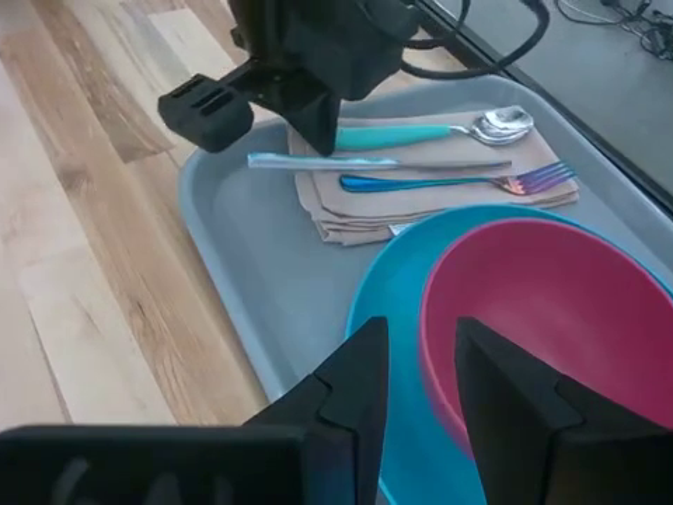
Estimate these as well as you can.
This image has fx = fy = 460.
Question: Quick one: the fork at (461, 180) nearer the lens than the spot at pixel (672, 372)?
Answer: no

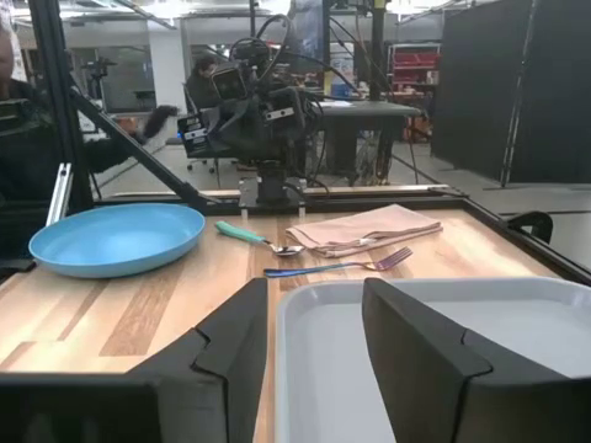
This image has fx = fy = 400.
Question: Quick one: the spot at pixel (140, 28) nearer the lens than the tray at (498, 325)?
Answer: no

